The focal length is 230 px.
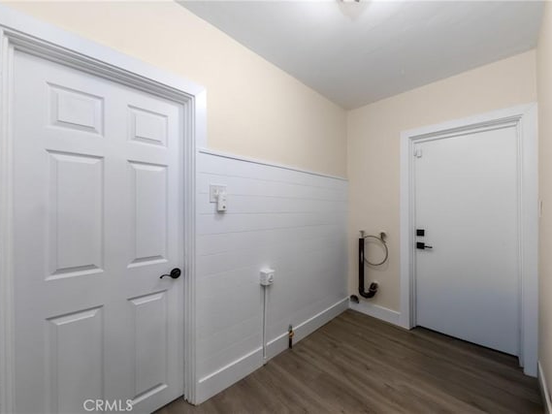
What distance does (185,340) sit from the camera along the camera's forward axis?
1518mm

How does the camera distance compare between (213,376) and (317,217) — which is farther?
(317,217)

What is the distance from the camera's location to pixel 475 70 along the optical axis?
7.13 ft

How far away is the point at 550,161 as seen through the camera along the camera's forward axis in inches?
57.1

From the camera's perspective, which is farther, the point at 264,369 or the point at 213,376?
the point at 264,369

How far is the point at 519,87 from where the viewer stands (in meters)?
1.99

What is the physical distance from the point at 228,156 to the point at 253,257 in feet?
2.65

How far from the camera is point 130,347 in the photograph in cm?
131

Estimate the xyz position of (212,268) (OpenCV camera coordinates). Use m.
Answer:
(-0.44, 0.42, 1.57)

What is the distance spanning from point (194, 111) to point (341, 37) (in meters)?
1.24

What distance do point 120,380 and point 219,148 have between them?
152 centimetres

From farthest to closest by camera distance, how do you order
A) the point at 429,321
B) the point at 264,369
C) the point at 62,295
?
the point at 429,321 → the point at 264,369 → the point at 62,295

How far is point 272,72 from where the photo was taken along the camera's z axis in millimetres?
2053

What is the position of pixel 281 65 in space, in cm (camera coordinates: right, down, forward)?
(4, -127, 209)

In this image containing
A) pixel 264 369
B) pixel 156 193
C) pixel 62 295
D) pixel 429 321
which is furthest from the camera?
pixel 429 321

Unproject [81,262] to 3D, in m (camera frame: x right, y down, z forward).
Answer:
(-1.01, 0.28, 1.15)

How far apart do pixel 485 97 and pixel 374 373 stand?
2520mm

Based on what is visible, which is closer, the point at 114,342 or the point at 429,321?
the point at 114,342

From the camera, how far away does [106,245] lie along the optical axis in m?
1.22

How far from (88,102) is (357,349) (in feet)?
8.82

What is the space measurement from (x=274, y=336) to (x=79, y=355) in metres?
1.37

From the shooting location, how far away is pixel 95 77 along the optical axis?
1.18m

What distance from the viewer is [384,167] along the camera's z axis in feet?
8.95
